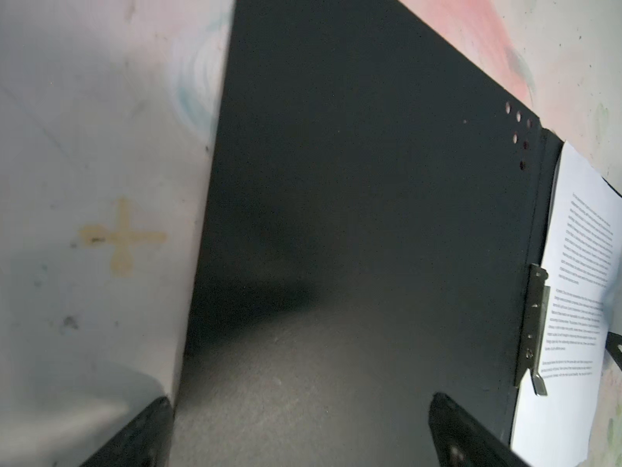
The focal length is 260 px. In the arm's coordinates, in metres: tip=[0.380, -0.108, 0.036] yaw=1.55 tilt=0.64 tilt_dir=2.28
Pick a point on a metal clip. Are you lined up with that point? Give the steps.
Metal clip: at (538, 292)
Going straight down, the gripper lands at: (274, 378)
Offset right in the picture ≈ 0.260 m
Offset up in the picture ≈ 0.010 m
Picture right, in the arm's axes = (cos(yaw), sin(yaw)) = (cos(1.55), sin(1.55)) = (0.021, 1.000)
Picture up, in the arm's axes = (-sin(yaw), cos(yaw)) = (-1.000, 0.021)
Move = offset right · picture right + offset up · picture up = 0.260 · (0.021, 1.000) + 0.010 · (-1.000, 0.021) = (-0.005, 0.260) m
Target = tip + move = (0.380, -0.108) + (-0.005, 0.260) = (0.375, 0.152) m
Distance to move = √((-0.005)² + 0.260²) = 0.260 m
Lined up (within 0.02 m)? 0.260 ≥ 0.02, so no
